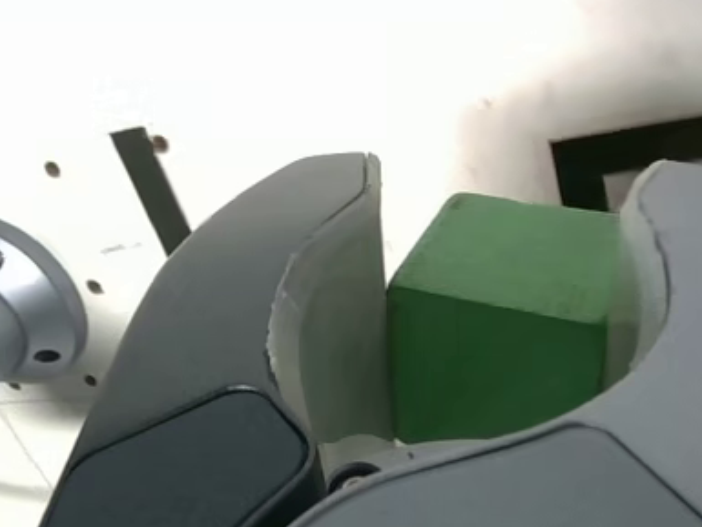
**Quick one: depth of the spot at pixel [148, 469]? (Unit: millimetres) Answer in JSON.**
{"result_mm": 70}

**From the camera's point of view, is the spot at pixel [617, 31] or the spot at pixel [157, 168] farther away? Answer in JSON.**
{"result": "spot at pixel [157, 168]"}

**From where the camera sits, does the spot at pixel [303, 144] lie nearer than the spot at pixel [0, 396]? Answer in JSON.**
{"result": true}

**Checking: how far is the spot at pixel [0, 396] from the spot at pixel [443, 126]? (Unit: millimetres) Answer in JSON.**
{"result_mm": 336}

